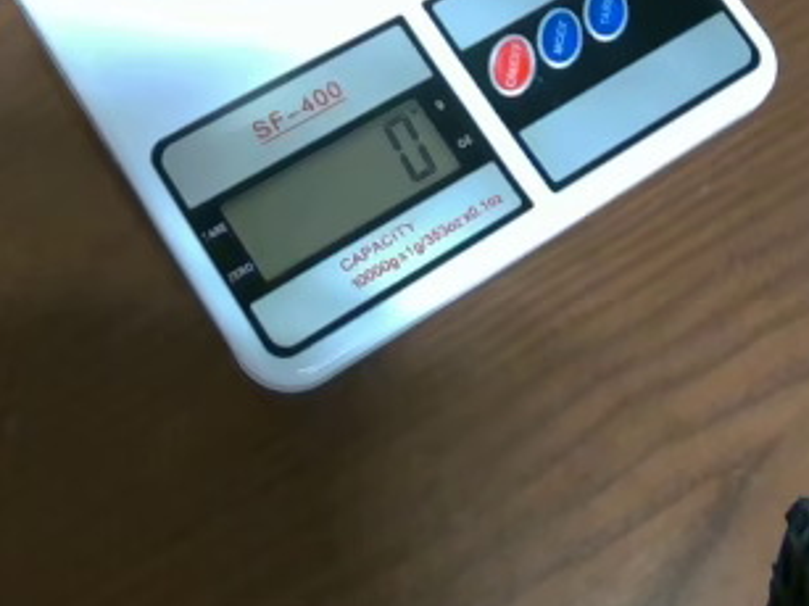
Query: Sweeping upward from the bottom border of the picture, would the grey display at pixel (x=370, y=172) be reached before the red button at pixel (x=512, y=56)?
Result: Yes.
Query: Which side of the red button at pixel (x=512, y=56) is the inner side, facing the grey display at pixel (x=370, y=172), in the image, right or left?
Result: Left.
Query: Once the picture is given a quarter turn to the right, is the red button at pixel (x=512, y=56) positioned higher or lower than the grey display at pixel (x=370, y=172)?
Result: Lower.
